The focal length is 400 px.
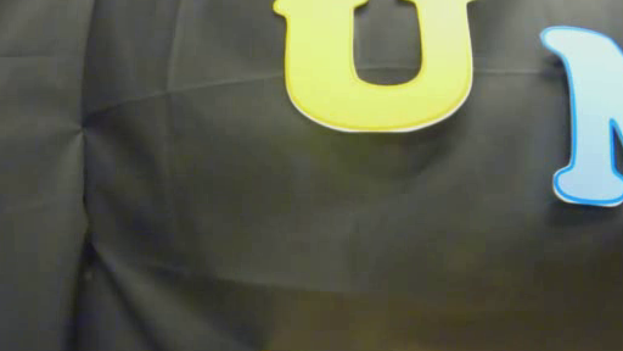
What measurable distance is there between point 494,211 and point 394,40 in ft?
1.178

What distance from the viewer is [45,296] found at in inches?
27.30

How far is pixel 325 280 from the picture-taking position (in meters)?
0.656

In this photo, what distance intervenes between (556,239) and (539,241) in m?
0.029

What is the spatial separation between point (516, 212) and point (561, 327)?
9.30 inches

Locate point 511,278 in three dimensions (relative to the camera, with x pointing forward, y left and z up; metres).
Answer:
(0.549, -0.326, -0.170)

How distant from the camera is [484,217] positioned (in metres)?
0.570

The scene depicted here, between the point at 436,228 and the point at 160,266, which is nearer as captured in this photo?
the point at 436,228

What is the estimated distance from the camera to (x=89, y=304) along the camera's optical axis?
0.822 metres

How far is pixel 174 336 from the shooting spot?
774 mm

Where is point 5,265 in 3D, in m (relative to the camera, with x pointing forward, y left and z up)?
(0.606, 0.635, -0.157)

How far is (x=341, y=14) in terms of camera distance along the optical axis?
64.7cm

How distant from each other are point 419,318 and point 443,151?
32.2 cm

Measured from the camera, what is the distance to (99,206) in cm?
84.5

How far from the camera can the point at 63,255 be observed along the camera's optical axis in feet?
2.517

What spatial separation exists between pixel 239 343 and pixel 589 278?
2.250 feet

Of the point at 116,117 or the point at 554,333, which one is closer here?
the point at 554,333

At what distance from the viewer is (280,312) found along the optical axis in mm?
694

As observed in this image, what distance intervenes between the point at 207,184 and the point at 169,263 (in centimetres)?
21.6

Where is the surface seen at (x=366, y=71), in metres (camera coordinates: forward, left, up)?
(0.642, -0.091, 0.205)

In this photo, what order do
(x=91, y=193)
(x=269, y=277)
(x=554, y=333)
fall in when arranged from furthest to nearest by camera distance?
(x=91, y=193) > (x=269, y=277) > (x=554, y=333)

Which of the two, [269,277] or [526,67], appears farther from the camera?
[269,277]

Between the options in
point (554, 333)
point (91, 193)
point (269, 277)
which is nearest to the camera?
point (554, 333)
